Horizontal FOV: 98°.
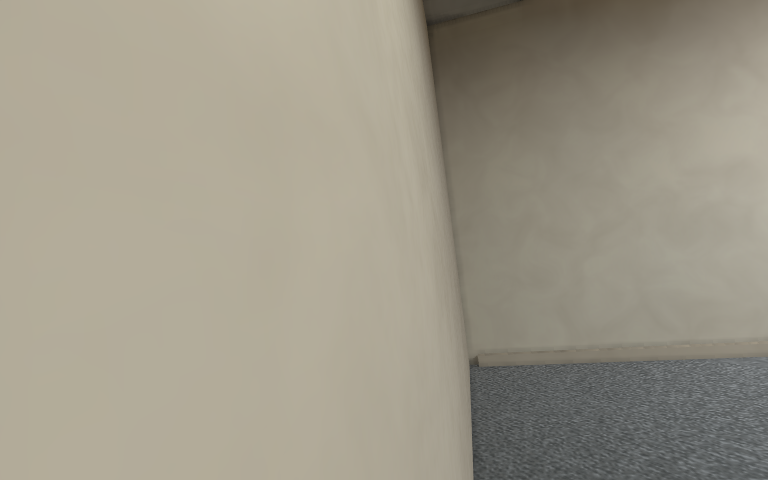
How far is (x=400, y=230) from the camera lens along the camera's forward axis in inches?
19.61

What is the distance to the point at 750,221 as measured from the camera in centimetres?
247.1

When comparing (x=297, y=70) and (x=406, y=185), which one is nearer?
(x=297, y=70)

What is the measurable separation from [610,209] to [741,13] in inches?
66.66

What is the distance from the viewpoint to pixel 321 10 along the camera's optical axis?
0.274 m

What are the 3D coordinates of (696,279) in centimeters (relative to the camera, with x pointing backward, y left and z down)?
(-254.0, -235.5, 29.8)

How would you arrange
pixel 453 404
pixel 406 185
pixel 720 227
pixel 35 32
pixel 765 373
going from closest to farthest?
pixel 35 32, pixel 406 185, pixel 453 404, pixel 765 373, pixel 720 227

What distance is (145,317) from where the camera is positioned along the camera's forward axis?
9.5 centimetres

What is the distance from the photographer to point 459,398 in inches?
49.17

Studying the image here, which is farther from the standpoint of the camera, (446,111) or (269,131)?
(446,111)

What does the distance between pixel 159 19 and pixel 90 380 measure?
0.112 metres

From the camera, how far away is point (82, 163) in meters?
0.084

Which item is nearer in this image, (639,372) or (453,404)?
(453,404)

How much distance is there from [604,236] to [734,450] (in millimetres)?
1569

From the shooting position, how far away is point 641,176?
2.641 meters

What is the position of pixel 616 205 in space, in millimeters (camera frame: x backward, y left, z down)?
(-2677, -1847, -274)

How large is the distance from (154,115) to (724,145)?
3.622m

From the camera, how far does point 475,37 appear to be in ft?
9.733

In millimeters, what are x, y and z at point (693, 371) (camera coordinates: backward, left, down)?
(-2278, -2092, 889)

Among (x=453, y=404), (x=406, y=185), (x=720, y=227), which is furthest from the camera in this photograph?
(x=720, y=227)

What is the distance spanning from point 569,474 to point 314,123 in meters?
1.811

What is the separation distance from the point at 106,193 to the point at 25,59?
32mm

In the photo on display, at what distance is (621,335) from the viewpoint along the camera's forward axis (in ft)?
8.683
